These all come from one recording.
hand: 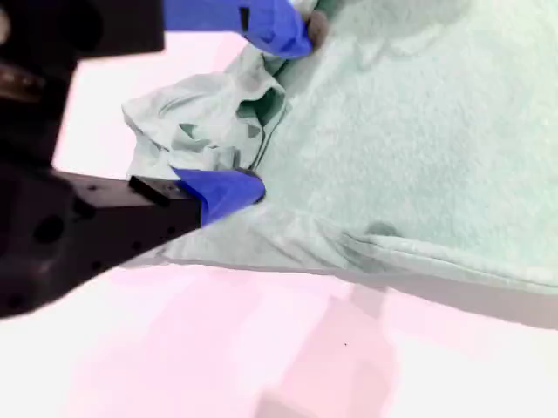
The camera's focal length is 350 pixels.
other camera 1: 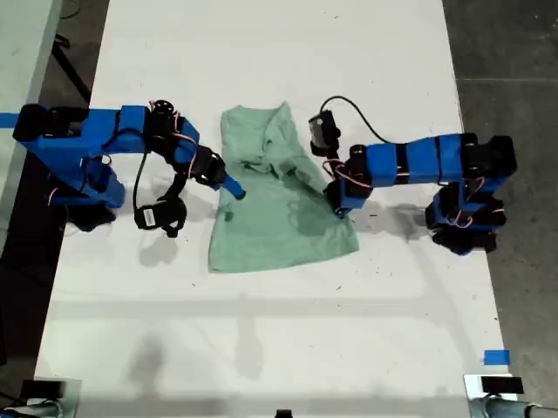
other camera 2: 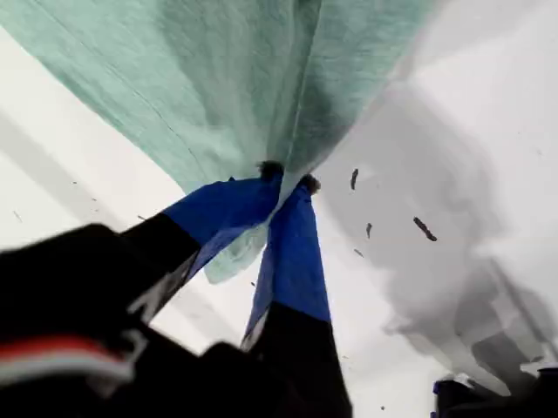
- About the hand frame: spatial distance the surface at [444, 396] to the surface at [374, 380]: 2.5 centimetres.
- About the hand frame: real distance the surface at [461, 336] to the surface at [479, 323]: 0.8 centimetres.
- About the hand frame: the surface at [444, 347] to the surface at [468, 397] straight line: 1.6 centimetres.
